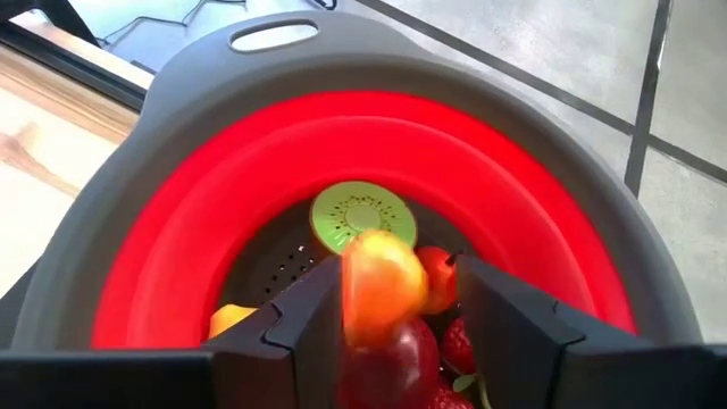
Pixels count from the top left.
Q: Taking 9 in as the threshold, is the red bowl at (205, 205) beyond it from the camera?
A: No.
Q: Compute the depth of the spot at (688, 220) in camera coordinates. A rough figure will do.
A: Around 58 in.
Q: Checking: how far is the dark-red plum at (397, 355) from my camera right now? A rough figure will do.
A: Around 5 in.
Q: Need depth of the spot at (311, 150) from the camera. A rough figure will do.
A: Around 6 in.
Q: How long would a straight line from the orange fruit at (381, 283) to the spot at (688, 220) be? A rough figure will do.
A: Around 73 in.
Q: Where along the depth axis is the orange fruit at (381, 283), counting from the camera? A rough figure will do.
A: Around 5 in.
